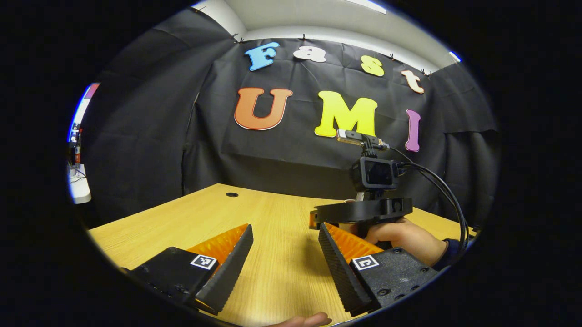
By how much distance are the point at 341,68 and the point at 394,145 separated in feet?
2.12

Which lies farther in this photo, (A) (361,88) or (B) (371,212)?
(A) (361,88)

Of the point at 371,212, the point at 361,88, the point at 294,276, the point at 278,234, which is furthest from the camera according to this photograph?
the point at 361,88

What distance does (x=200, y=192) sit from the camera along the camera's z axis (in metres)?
0.49

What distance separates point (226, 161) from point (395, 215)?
717mm

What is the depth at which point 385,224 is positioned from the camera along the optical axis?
5.77 inches

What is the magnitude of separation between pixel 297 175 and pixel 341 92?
1.910ft

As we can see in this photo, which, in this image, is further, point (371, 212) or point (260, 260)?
point (260, 260)

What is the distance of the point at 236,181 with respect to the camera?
2.316 ft

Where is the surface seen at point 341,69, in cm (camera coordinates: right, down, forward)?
(34.3, -71.6, 69.4)

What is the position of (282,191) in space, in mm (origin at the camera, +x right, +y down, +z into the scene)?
(-32, 142, 709)

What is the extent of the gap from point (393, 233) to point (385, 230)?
1.3 centimetres

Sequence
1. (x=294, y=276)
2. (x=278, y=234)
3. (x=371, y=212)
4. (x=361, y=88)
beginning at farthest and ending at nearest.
1. (x=361, y=88)
2. (x=278, y=234)
3. (x=294, y=276)
4. (x=371, y=212)

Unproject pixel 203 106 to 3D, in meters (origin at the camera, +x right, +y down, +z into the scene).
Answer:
(-0.464, -0.373, 0.626)

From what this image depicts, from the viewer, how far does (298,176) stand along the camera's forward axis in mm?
699

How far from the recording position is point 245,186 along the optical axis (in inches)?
27.83

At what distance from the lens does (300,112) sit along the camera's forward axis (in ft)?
2.32

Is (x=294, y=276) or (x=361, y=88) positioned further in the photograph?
(x=361, y=88)

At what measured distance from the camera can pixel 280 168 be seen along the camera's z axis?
0.69m

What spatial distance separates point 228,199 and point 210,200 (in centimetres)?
7.0

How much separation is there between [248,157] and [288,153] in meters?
0.20

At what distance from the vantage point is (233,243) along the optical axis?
0.10 meters

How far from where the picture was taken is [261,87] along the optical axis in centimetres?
71.3
